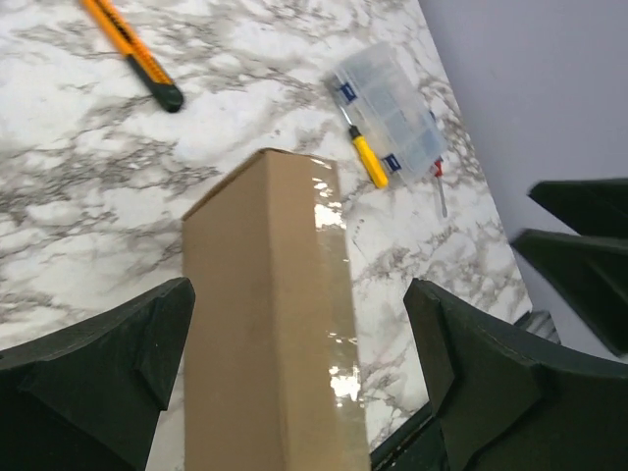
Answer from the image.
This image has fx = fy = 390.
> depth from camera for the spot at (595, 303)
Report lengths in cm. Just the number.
21.1
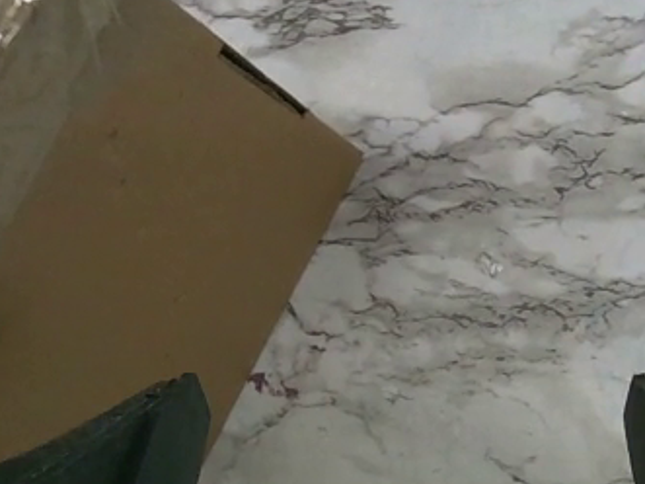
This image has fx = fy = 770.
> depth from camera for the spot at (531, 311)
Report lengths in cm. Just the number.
30.6
